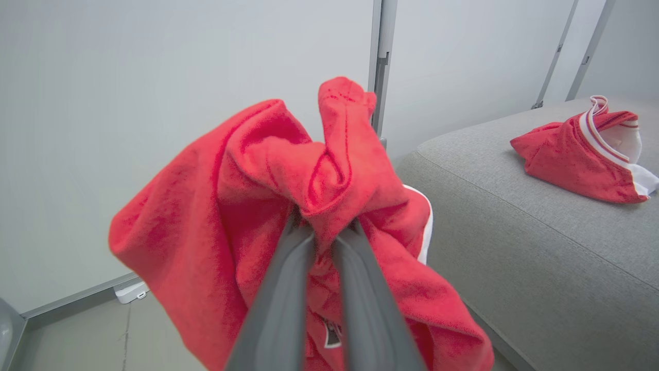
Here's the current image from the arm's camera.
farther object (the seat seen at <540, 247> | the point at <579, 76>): the point at <579, 76>
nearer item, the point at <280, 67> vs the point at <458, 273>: the point at <458, 273>
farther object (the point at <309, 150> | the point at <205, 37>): the point at <205, 37>
